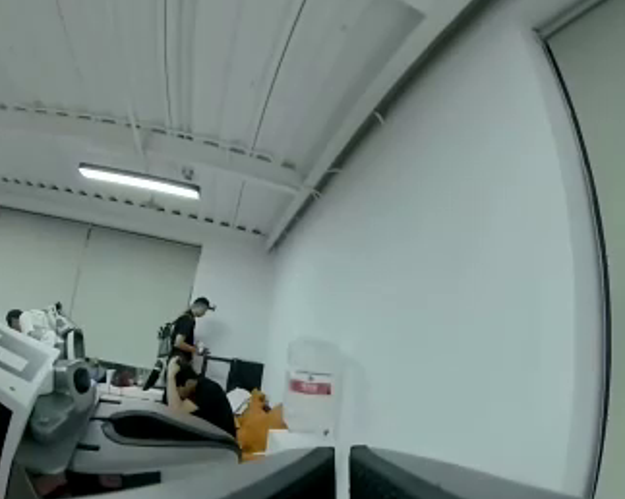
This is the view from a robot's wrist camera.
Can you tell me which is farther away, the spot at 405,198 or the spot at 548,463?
spot at 405,198

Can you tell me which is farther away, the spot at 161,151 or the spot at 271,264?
spot at 271,264

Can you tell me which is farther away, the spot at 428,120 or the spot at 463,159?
spot at 428,120

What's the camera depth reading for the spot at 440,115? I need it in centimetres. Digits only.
124

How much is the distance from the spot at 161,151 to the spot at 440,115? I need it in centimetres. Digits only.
231

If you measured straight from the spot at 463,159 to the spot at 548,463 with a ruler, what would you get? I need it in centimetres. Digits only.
99

